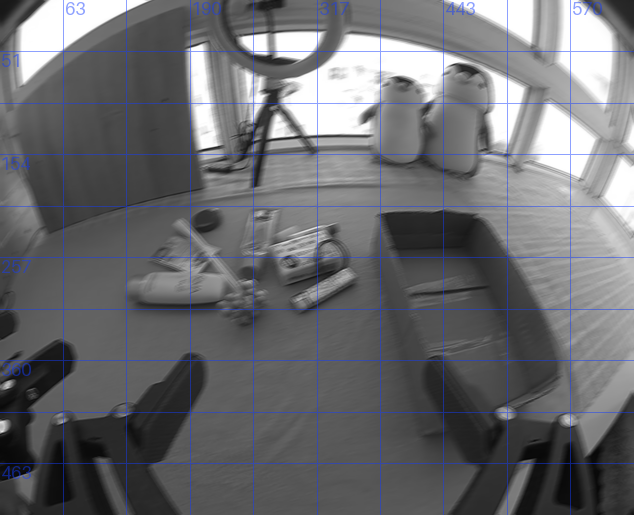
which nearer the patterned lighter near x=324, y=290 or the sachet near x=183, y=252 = patterned lighter
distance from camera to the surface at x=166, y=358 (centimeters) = 24.6
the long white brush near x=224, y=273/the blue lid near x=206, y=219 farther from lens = blue lid
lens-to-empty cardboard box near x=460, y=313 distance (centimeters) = 28.5
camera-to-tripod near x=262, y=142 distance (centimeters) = 46.0
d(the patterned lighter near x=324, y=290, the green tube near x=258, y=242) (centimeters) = 12.0
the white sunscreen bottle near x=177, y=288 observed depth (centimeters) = 28.4
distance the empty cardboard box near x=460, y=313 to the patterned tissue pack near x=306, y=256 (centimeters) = 20.7
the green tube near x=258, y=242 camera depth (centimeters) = 35.5
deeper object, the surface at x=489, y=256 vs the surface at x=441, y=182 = surface at x=441, y=182
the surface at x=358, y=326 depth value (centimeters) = 28.0
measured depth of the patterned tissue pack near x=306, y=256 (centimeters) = 31.5
